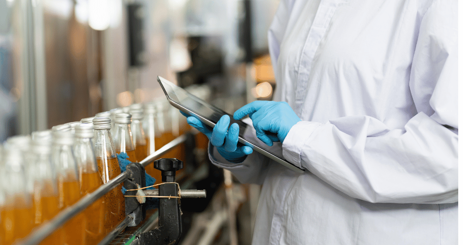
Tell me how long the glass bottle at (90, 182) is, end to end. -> 15.5 centimetres
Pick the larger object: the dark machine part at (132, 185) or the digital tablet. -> The digital tablet
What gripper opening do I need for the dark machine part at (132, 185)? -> 2.9 centimetres
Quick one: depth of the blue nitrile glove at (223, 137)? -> 69.3 centimetres
